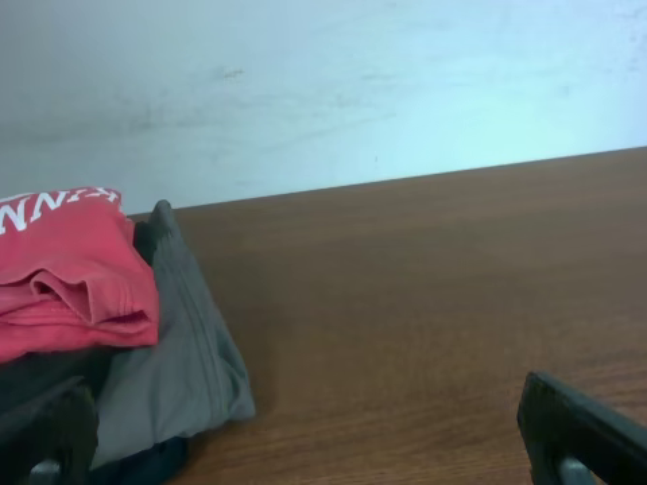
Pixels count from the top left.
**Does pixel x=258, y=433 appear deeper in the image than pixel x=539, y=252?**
no

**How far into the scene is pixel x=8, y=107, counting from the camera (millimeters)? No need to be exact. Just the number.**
529

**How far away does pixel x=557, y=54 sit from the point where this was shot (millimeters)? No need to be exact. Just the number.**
576

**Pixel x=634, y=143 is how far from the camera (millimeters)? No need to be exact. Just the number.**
649

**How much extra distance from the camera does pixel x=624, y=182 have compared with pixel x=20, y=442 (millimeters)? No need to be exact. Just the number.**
491

